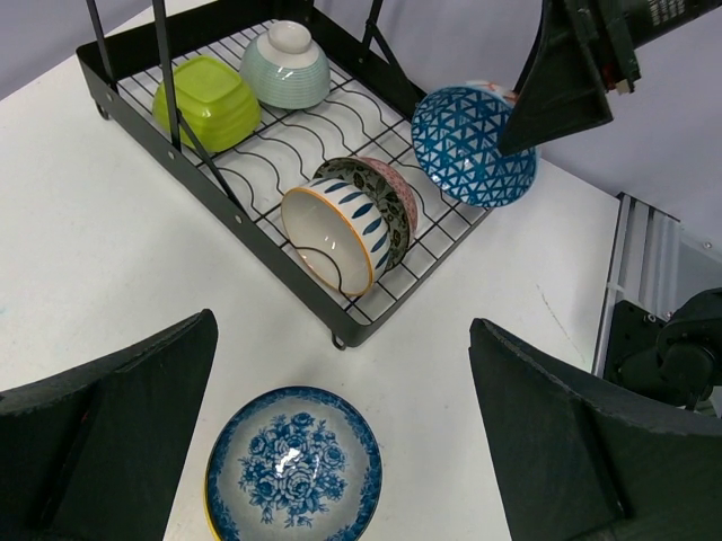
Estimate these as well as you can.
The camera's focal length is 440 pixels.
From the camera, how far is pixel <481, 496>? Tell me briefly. I'd say 388mm.
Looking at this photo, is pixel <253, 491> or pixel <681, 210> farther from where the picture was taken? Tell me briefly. I'd go with pixel <681, 210>.
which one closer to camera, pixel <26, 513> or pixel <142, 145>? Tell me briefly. Pixel <26, 513> is the nearer one.
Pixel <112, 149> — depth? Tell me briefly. I'd estimate 467mm.
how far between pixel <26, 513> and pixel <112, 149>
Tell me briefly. Best guess: 482mm.
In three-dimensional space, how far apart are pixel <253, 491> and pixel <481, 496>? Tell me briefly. About 200mm apart.
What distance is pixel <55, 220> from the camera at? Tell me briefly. It's 417mm away.
